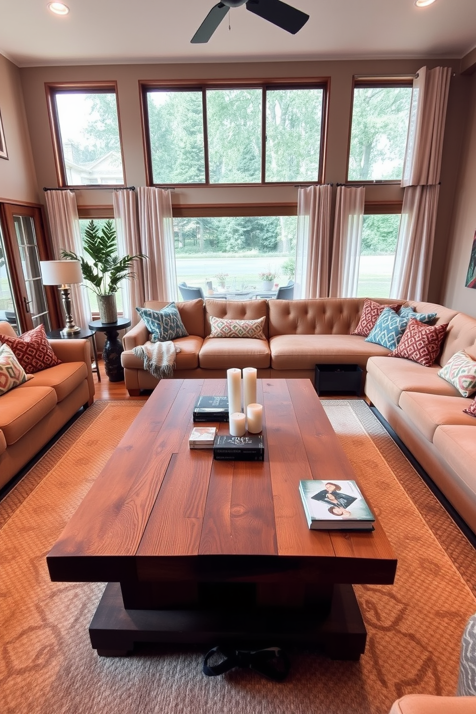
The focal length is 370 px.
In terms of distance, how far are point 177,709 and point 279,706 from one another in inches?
13.3

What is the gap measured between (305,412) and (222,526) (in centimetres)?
99

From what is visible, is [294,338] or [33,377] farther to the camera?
[294,338]

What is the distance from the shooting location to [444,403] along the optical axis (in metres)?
2.29

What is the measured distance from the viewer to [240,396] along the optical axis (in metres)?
1.93

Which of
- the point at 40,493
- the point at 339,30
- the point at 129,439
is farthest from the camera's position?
the point at 339,30

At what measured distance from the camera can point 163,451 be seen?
5.75 ft

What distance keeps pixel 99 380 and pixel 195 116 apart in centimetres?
321

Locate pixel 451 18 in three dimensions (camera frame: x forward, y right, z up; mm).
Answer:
(3268, 1894, 3002)

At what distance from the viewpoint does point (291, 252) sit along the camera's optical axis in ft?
15.3

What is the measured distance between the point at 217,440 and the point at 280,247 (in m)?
3.48

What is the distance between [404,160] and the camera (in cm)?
424

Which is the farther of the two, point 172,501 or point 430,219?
point 430,219

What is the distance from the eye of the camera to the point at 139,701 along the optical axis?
1234mm

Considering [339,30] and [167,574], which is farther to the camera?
[339,30]

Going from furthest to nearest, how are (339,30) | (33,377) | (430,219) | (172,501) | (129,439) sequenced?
(430,219), (339,30), (33,377), (129,439), (172,501)

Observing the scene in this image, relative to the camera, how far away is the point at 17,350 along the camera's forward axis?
113 inches

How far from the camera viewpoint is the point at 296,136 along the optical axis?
14.1ft

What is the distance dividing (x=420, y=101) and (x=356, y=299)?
2.22 m

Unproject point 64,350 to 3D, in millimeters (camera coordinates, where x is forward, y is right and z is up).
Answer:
(3221, -1518, 57)

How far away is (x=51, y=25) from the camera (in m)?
3.24

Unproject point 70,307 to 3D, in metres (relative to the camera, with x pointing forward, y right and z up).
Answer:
(3.86, -1.75, 0.52)

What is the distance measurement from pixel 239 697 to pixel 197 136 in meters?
4.84
